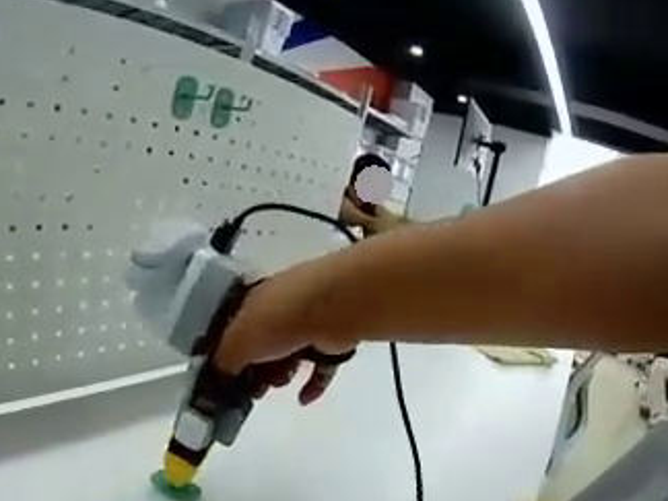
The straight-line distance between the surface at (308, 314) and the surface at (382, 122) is 4409 mm.
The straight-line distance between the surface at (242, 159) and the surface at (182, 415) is 317 mm.
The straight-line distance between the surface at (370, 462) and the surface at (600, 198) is 353 mm.
